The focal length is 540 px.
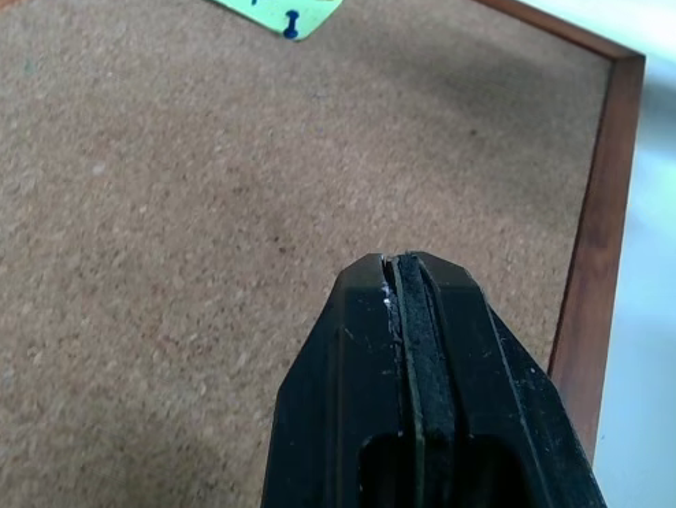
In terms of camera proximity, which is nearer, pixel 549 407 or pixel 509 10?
pixel 549 407

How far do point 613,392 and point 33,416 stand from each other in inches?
6.81

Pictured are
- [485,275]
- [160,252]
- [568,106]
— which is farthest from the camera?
[568,106]

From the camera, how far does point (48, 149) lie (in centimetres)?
18.7

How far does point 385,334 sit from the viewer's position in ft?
0.227

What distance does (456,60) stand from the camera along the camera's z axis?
26.9cm

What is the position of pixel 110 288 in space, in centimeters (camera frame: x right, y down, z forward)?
(-6.8, 1.0, 16.2)

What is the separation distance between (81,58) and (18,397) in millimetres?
141

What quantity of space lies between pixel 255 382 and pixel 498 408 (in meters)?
0.104

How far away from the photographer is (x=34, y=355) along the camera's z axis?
14.7 cm

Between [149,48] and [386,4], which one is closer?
[149,48]

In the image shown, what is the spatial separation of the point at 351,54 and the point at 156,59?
89mm

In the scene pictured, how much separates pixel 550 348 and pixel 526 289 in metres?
0.023

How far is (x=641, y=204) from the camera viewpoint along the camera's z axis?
237 millimetres

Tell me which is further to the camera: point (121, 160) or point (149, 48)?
point (149, 48)

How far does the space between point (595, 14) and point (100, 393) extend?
358 millimetres

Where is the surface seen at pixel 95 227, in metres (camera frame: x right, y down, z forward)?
(-0.078, -0.008, 0.173)

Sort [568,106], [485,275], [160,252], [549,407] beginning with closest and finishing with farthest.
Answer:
1. [549,407]
2. [160,252]
3. [485,275]
4. [568,106]

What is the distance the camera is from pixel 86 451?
13.7 centimetres

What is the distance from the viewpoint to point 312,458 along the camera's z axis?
60 mm

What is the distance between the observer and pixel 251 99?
0.729ft

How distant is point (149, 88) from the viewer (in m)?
0.214

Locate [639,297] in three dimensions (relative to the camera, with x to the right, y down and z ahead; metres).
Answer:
(0.116, 0.017, 0.205)
